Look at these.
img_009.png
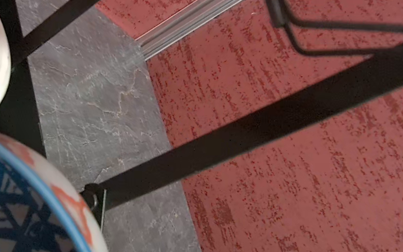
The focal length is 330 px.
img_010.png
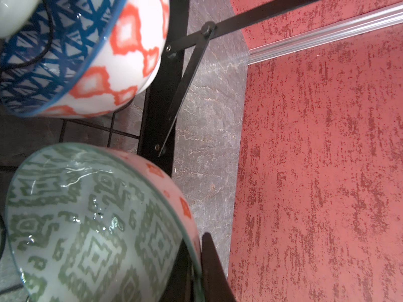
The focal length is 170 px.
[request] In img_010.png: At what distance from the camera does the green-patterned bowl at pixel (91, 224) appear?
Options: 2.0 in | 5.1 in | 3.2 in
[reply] 5.1 in
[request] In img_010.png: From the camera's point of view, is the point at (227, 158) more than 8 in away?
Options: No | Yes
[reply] Yes
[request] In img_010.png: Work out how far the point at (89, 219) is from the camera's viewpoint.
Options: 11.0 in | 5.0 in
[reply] 5.0 in
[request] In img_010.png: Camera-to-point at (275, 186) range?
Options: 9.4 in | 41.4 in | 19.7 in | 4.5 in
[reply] 19.7 in
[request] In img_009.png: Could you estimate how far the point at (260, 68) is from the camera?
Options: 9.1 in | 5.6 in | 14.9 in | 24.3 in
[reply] 24.3 in
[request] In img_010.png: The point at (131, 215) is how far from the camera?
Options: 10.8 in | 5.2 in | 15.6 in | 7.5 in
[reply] 5.2 in
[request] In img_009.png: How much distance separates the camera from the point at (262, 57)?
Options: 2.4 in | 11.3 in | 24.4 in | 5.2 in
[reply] 24.4 in
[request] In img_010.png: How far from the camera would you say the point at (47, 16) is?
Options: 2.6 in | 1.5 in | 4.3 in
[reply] 4.3 in
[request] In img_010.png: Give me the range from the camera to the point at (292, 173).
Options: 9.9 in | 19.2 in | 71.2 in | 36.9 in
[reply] 19.2 in
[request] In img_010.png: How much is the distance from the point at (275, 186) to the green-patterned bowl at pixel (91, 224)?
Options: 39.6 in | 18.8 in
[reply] 18.8 in
